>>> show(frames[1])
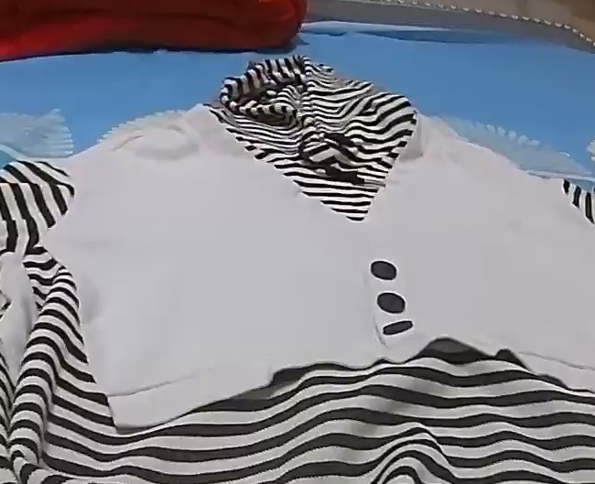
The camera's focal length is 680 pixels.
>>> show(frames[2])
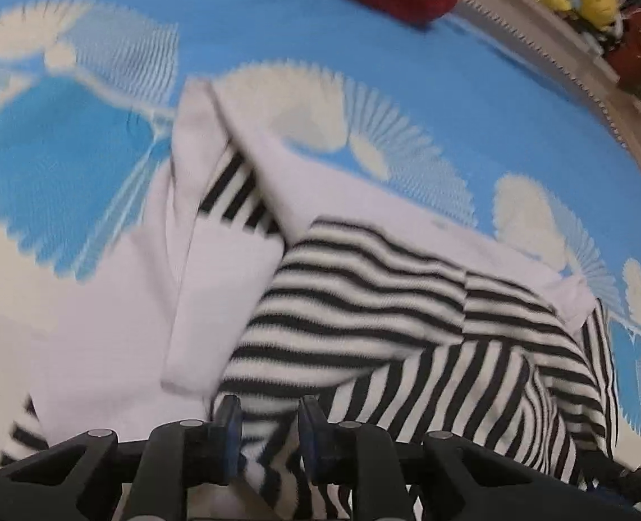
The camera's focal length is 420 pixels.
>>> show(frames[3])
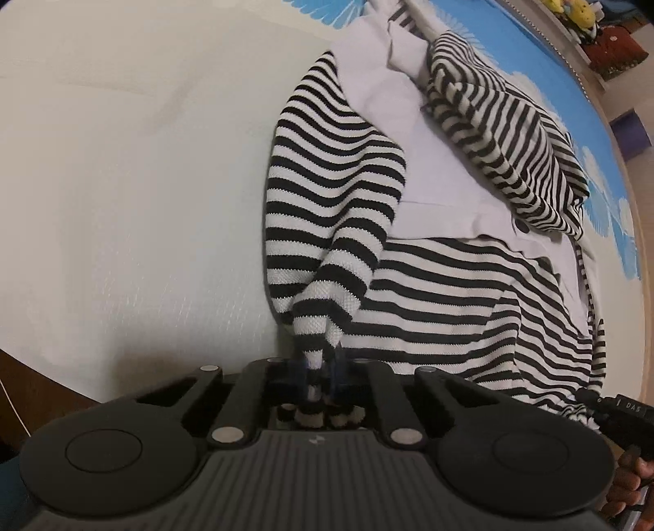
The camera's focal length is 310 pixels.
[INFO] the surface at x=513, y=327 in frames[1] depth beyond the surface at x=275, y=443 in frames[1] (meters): 0.12
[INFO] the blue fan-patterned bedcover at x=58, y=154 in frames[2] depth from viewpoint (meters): 0.22
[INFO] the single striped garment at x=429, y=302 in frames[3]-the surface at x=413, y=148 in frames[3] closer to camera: single striped garment at x=429, y=302 in frames[3]
